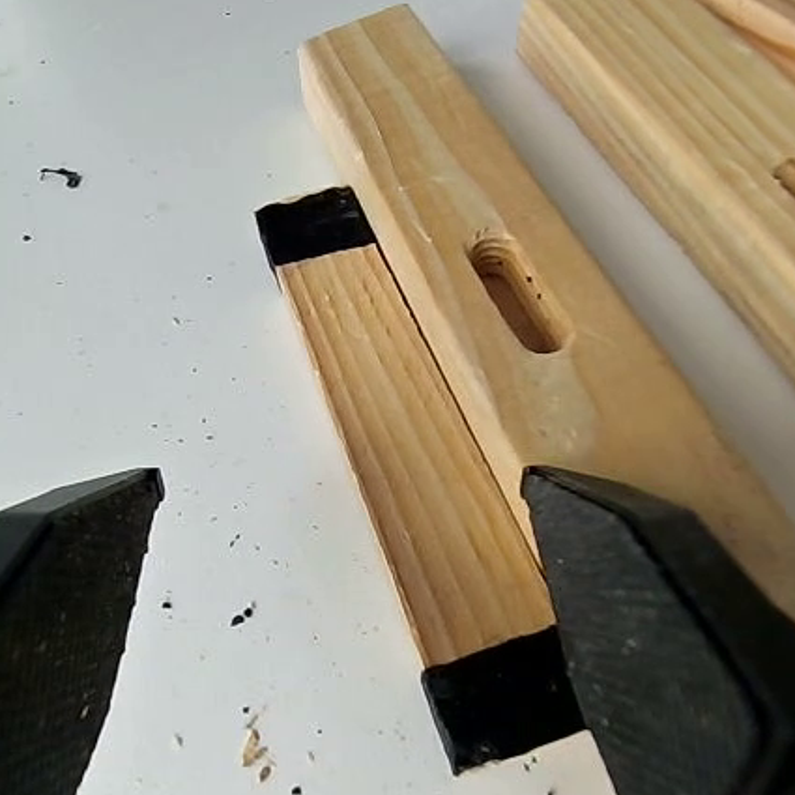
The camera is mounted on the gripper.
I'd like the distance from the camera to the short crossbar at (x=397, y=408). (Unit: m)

0.123 m

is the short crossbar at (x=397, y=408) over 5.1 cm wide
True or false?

False

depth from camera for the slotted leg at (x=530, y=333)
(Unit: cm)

12.0 cm

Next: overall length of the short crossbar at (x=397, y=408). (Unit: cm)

13.5 cm

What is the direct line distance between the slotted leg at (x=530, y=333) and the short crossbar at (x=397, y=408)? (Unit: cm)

3.2 cm

